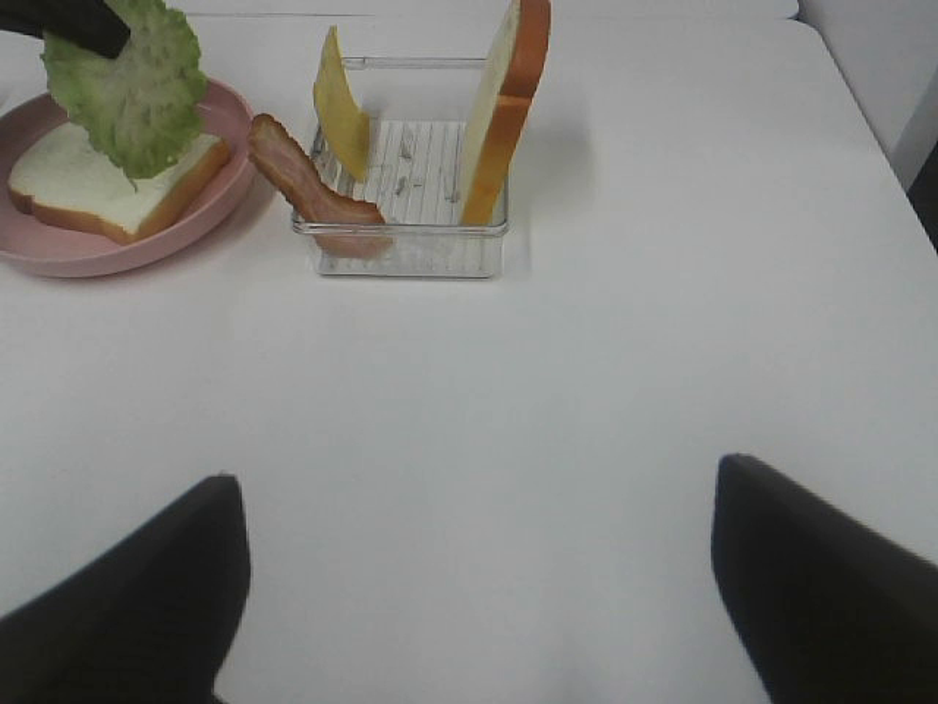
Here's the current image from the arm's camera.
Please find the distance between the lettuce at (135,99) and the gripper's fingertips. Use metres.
0.438 metres
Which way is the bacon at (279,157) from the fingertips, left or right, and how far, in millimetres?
left by 105 millimetres
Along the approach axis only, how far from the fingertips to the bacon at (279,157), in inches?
13.4 inches
